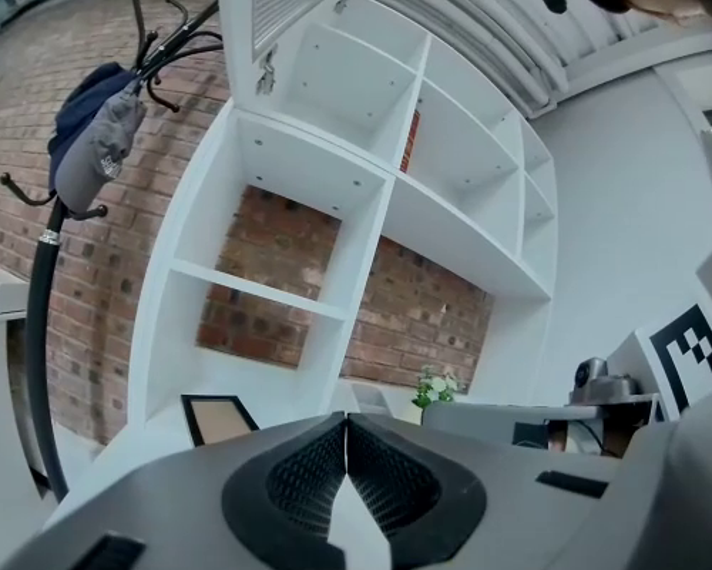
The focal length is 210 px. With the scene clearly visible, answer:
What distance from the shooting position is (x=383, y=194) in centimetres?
35.5

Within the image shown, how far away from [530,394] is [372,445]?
82.1 cm

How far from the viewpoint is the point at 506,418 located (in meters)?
0.085

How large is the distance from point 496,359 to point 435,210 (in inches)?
26.24

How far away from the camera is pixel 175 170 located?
1.553 ft

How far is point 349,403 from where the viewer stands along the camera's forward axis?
18.73 inches

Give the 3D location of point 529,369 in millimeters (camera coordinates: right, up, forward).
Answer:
(613, -277, 609)

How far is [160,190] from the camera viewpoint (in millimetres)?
456

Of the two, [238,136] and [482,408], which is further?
[238,136]

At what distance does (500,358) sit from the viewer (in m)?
0.726

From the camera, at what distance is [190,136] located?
1.596ft

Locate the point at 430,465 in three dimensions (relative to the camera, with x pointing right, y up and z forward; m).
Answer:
(0.026, -0.059, 0.056)

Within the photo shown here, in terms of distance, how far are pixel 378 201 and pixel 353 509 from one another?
47.7 cm

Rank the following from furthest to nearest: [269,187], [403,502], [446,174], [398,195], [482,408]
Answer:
[446,174]
[269,187]
[398,195]
[482,408]
[403,502]

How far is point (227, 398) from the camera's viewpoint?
0.341 m

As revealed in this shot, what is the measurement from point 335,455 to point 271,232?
1.925 ft

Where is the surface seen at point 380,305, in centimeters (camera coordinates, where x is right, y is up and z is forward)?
(8.2, -6.7, 70.2)

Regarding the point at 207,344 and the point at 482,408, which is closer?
the point at 482,408

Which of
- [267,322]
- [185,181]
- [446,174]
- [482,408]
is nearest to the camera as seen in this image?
[482,408]

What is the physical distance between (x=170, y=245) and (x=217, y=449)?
283mm

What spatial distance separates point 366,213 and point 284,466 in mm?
395

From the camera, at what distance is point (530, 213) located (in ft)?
2.377

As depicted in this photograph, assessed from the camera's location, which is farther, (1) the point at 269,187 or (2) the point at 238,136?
(1) the point at 269,187
